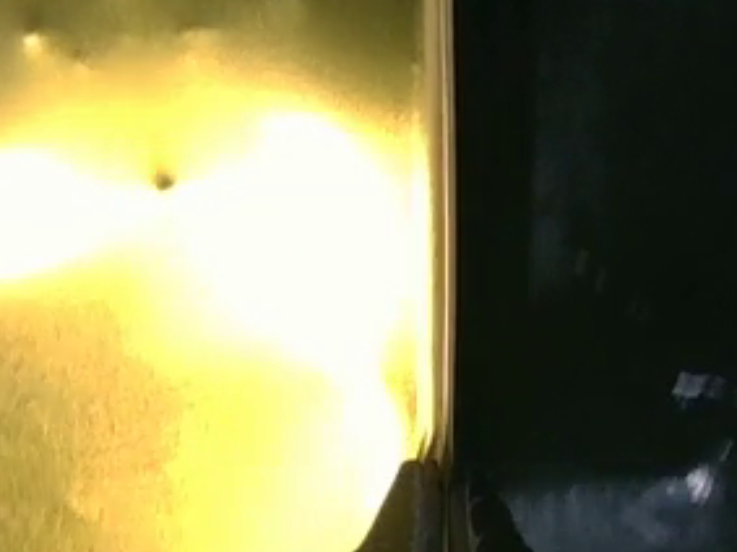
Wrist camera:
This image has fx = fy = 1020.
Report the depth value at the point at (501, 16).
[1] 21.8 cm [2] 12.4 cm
[2]
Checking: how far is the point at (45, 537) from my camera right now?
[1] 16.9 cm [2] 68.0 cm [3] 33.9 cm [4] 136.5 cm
[1]
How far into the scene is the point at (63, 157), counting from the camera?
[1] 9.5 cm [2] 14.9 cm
[2]
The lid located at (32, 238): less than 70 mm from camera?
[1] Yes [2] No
[2]
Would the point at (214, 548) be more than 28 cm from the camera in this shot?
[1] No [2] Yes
[1]
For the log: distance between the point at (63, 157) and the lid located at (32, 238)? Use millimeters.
14 mm
